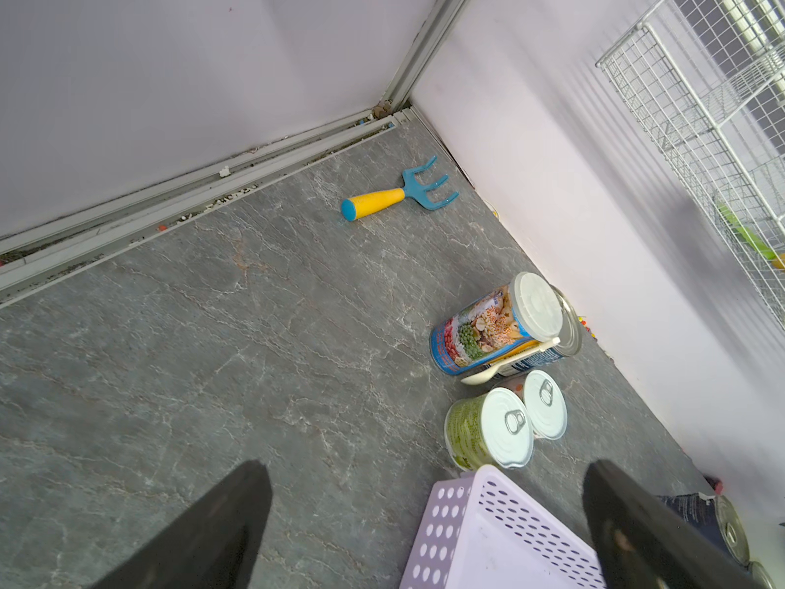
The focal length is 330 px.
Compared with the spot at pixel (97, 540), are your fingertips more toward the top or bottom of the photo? top
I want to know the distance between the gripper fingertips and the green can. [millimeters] 263 millimeters
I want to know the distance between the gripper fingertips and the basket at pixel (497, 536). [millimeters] 336 millimeters
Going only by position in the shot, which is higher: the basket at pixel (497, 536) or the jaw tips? the jaw tips
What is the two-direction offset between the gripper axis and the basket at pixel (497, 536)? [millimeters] 81 millimeters to the right / 293 millimeters down
